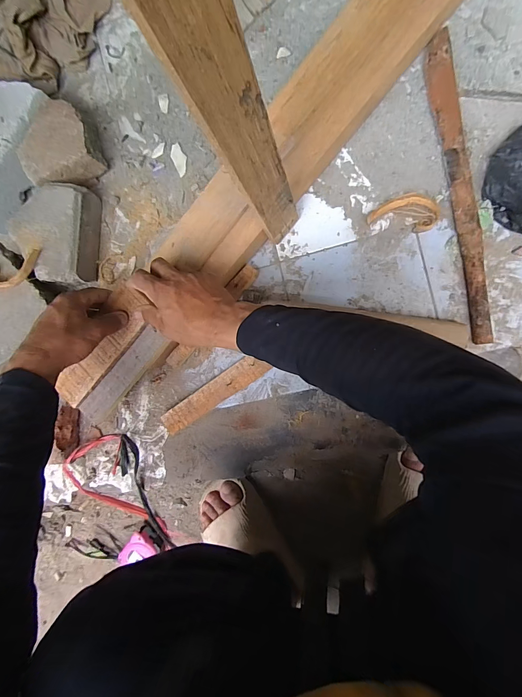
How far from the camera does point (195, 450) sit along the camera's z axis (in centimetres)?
53.1

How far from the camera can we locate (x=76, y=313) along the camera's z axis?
1.290 ft

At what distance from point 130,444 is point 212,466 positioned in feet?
0.457

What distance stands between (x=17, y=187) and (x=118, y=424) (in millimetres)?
426

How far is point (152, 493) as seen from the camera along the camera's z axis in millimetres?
649

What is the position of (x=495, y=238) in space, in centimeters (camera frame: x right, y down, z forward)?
(32.5, -15.2, 45.1)

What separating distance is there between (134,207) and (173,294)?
0.873 feet

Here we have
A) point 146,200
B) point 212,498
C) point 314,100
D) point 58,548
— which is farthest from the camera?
point 58,548

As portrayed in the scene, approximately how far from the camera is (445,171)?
45.3 cm

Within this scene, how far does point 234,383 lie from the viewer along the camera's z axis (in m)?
0.496

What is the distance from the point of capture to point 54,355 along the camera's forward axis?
359 millimetres

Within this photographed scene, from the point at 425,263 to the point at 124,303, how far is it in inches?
17.04

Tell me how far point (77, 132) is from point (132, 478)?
539 millimetres

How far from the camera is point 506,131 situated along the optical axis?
1.452ft

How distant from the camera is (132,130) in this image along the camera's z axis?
54.0 centimetres

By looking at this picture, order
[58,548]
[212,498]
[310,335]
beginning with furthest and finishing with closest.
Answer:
[58,548] → [212,498] → [310,335]

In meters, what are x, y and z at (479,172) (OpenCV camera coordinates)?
(0.302, -0.244, 0.451)

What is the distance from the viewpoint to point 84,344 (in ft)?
1.265

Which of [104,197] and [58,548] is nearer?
[104,197]

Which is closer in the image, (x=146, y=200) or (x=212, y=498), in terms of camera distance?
(x=146, y=200)

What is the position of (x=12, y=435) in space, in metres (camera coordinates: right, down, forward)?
(-0.223, 0.078, 0.293)

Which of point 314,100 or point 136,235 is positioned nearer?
point 314,100

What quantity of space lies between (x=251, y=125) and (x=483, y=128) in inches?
15.11
